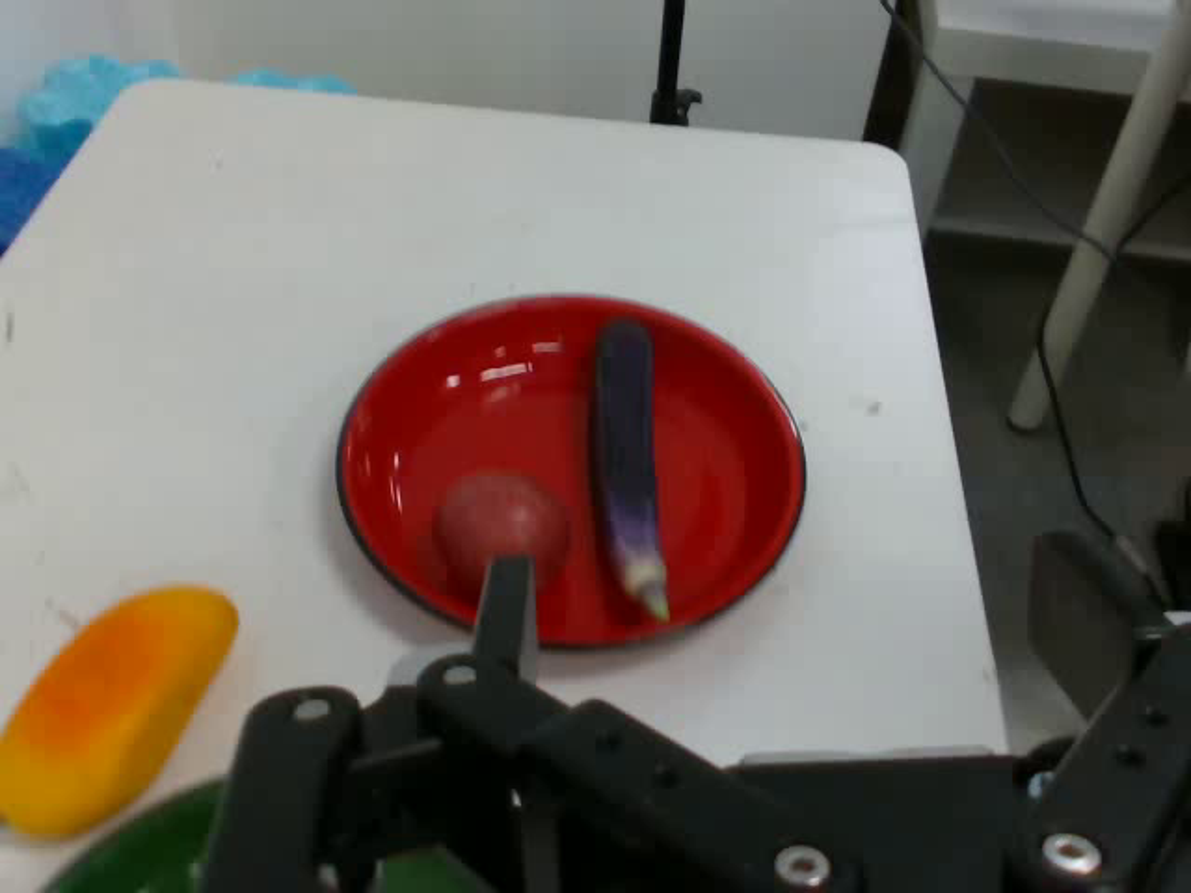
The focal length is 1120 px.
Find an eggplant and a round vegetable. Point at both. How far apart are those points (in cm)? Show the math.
Eggplant: at (626, 456), depth ≈ 57.8 cm
Round vegetable: at (501, 519), depth ≈ 51.5 cm
Offset across the image ≈ 6.5 cm
Depth offset = 57.8 − 51.5 = 6.3 cm
Total distance = √(offset across the image² + depth offset²) = √(6.5² + 6.3²) = 9.1 cm
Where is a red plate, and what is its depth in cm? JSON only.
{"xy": [728, 449], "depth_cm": 62.5}
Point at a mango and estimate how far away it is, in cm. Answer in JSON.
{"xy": [114, 709], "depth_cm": 45.7}
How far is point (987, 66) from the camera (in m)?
1.166
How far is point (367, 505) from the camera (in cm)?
55.1
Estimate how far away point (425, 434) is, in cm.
61.8
